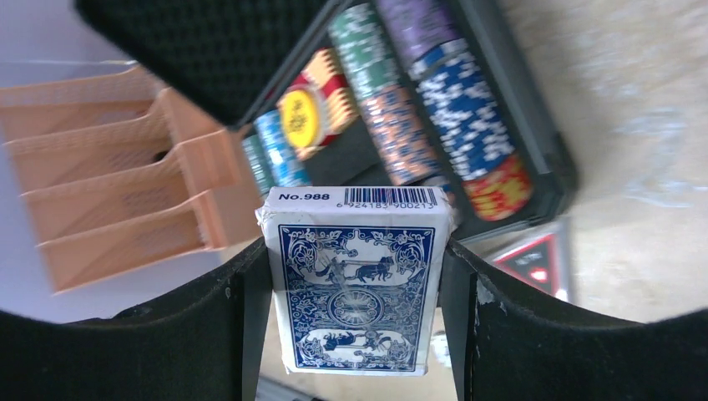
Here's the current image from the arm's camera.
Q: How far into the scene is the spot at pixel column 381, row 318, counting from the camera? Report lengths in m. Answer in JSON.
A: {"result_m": 0.147}
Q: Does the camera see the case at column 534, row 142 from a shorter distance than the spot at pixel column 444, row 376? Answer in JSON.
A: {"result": true}
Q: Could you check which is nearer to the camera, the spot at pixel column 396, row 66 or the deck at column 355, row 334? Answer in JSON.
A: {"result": "deck at column 355, row 334"}
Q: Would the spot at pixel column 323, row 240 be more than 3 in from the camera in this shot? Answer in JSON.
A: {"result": true}
